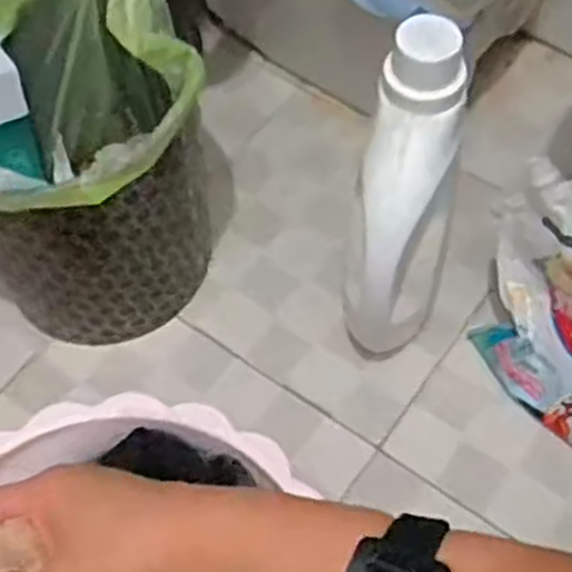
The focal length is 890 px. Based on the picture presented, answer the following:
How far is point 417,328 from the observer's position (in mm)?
782

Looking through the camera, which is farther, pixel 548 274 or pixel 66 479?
pixel 548 274

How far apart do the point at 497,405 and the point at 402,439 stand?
0.087 metres

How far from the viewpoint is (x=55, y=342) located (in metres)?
0.824

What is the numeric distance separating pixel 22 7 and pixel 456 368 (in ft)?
1.548

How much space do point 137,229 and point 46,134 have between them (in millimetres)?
154

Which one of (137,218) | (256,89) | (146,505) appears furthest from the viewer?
(256,89)

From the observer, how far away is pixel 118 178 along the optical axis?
1.965 ft

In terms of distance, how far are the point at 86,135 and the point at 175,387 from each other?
237mm

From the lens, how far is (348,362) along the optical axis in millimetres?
795

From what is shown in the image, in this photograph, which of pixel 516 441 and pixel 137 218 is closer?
pixel 137 218

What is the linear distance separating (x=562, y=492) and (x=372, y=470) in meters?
0.156

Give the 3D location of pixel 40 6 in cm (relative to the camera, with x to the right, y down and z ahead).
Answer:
(-19.8, -22.6, 71.8)

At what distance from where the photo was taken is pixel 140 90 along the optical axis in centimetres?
79.9

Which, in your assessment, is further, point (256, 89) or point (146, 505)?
point (256, 89)

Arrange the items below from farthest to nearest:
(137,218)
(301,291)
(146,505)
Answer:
(301,291) > (137,218) > (146,505)

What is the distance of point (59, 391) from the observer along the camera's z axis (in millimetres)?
794

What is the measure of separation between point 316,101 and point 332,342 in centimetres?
27.3

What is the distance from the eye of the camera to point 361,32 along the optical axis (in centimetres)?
86.6

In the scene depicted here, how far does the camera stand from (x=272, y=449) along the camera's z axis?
2.094 feet

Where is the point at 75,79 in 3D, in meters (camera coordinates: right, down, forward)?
(-0.178, -0.175, 0.755)

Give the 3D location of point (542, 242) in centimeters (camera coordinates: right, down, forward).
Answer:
(20.2, -3.5, 69.5)

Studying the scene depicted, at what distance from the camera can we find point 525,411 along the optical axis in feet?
2.477
